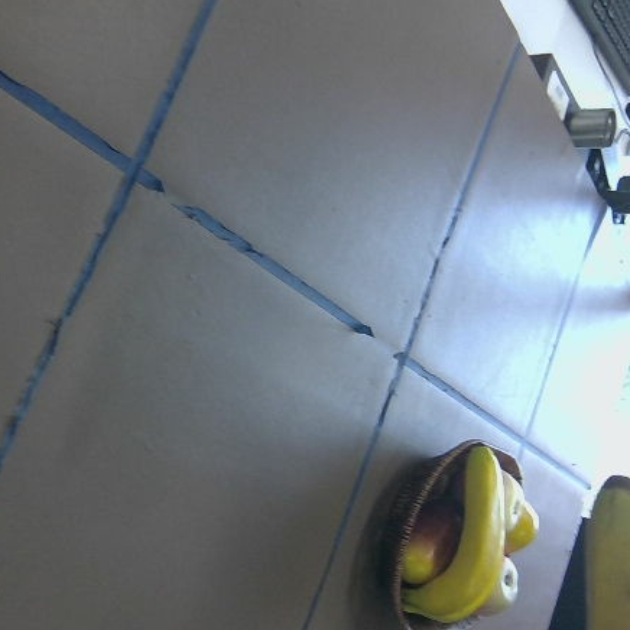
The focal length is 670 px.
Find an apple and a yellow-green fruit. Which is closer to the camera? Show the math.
Apple: pixel (431, 548), depth: about 70.3 cm
Yellow-green fruit: pixel (627, 549), depth: about 26.8 cm
Depths: 26.8 < 70.3
Answer: yellow-green fruit
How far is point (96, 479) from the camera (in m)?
0.447
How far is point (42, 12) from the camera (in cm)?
37.4
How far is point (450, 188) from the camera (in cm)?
71.8
